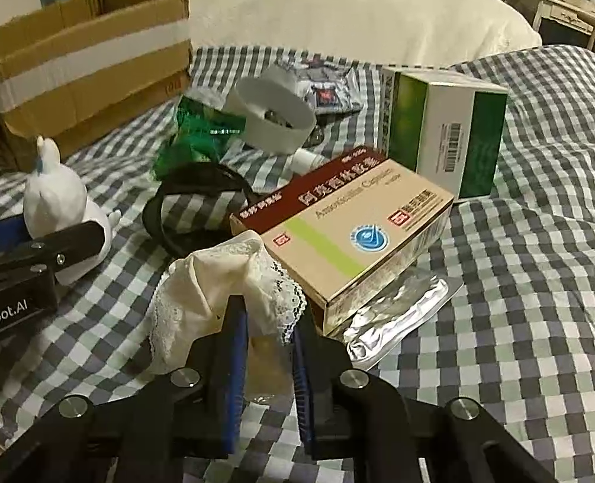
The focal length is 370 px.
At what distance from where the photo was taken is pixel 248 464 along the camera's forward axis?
11.5 cm

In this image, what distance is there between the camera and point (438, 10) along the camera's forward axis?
1.820 ft

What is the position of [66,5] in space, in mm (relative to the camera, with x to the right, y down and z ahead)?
(-349, -357, 385)

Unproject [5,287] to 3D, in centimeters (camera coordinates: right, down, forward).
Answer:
(-9.8, 1.8, 9.4)

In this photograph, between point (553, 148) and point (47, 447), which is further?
point (553, 148)

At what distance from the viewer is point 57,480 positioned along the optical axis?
4.2cm

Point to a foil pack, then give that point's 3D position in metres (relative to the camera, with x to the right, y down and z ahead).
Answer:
[399,314], at (0.053, 0.038, 0.182)

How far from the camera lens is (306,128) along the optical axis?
326mm

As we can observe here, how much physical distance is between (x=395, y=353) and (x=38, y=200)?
18.8 cm

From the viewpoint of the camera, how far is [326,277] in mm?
154

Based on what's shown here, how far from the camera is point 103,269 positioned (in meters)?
0.197

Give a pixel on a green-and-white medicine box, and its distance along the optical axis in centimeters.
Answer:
(446, 131), 22.3 centimeters

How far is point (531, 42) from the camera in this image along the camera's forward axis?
0.552 m

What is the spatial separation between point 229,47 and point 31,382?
510mm

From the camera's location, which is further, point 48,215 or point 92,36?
point 92,36

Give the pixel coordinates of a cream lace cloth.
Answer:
(221, 290)

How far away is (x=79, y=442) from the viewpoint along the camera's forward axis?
52 mm

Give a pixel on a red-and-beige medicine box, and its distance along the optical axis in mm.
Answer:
[346,231], 174 mm

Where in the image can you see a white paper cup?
(275, 113)

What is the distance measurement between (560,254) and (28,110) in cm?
44.9

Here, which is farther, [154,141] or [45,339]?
[154,141]

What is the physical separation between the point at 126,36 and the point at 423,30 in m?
0.476
